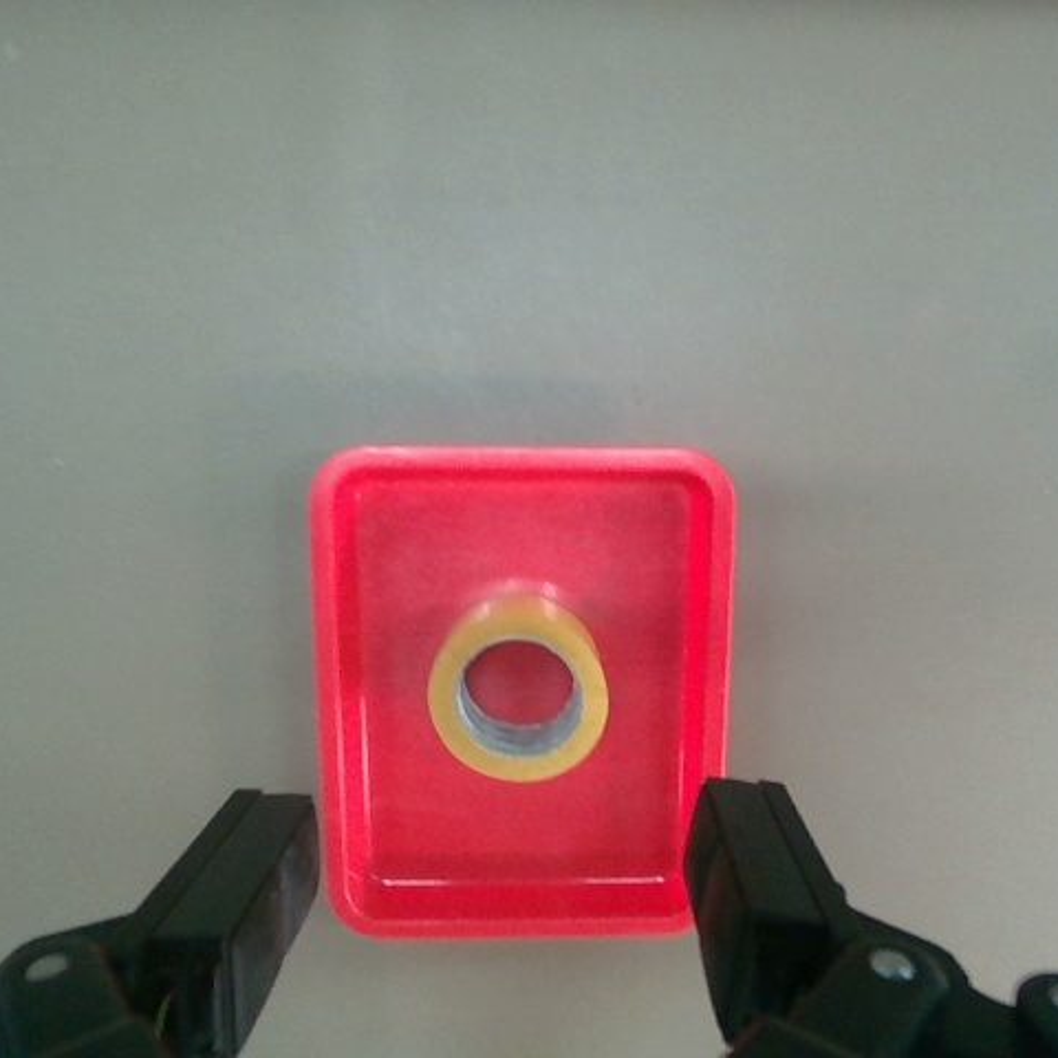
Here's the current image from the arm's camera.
narrower than 14 cm, the red tray? Return a boolean.
False

Estimate the tape near (497,748)'s real width, not how big it looks in the image. Report lengths in centimetres.
11.1 cm

